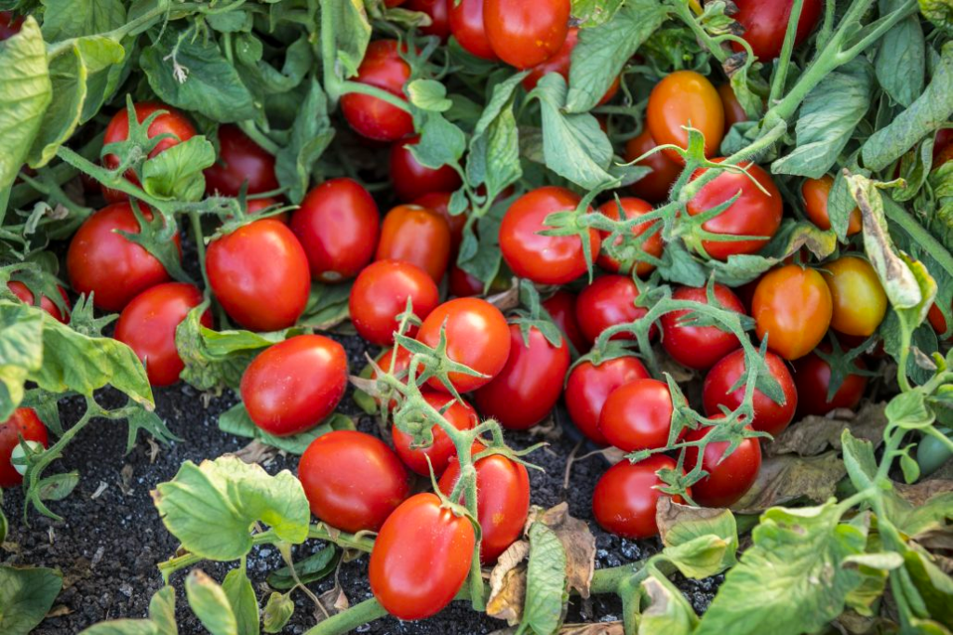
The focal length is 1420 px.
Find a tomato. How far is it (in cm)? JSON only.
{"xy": [421, 558], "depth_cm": 67.3}
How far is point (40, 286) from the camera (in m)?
0.770
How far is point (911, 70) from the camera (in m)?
0.741
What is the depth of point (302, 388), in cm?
76.5
